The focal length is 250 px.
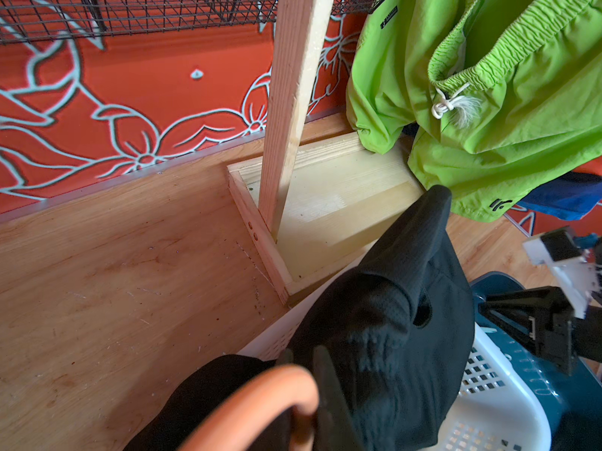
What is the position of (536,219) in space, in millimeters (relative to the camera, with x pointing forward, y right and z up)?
(625, 585, 15)

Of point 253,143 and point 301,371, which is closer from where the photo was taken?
point 301,371

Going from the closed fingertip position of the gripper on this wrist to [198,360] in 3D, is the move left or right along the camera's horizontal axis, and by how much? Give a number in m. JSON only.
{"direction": "left", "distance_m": 0.134}

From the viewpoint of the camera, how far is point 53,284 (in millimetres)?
339

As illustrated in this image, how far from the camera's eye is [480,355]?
1.086 feet

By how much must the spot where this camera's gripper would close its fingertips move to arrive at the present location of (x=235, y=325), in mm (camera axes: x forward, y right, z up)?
(266, -93, -85)

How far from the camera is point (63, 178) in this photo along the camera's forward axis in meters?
0.40

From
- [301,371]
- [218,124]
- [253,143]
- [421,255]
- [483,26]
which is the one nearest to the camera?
[301,371]

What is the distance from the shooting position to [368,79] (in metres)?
0.51

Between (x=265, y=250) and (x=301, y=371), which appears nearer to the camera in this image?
(x=301, y=371)

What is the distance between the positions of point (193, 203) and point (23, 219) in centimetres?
23.1

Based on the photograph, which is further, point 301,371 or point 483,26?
point 483,26

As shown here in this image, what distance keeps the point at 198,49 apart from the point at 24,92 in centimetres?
21.9

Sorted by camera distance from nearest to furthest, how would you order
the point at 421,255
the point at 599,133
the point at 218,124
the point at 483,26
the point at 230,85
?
1. the point at 421,255
2. the point at 599,133
3. the point at 483,26
4. the point at 230,85
5. the point at 218,124

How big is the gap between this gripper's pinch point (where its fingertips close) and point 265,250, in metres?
0.29

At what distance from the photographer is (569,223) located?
0.58 meters

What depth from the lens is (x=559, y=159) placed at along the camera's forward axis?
0.36m

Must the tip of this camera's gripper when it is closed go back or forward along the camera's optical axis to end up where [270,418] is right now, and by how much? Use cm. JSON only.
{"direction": "back", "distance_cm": 3.7}

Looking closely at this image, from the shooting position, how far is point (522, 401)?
0.29 metres

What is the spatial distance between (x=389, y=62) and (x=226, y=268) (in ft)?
1.51

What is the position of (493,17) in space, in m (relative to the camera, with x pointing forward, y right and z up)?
(0.348, 0.272, 0.277)

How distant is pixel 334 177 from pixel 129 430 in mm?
476

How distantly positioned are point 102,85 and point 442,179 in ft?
1.95

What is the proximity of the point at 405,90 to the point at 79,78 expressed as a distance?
20.15 inches

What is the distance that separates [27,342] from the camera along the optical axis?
1.003ft

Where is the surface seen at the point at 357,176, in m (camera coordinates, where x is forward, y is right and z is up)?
(0.550, 0.123, 0.100)

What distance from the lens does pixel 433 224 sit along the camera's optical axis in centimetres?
20.0
